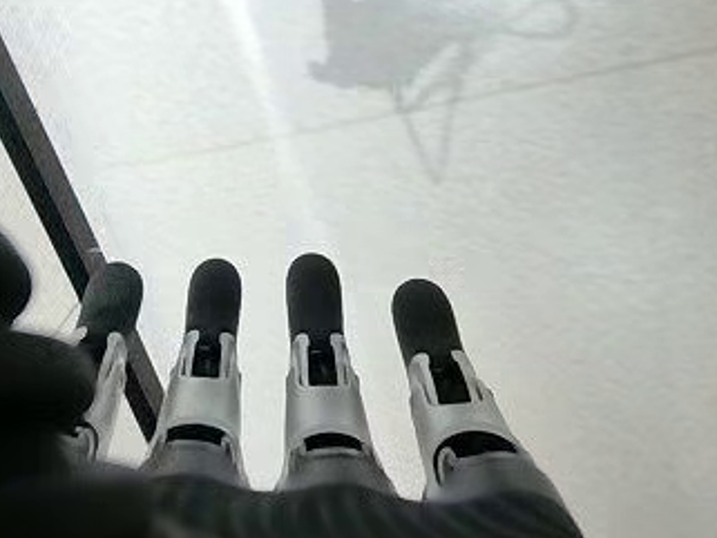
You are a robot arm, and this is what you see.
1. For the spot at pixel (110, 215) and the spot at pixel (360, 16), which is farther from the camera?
spot at pixel (110, 215)
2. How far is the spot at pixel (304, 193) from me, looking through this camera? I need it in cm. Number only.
67.3
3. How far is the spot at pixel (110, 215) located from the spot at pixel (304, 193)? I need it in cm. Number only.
20.1
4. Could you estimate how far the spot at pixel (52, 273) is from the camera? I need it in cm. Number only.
64.0
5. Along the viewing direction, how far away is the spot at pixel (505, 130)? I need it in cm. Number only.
63.6
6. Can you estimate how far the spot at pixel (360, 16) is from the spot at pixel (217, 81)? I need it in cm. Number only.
14.0
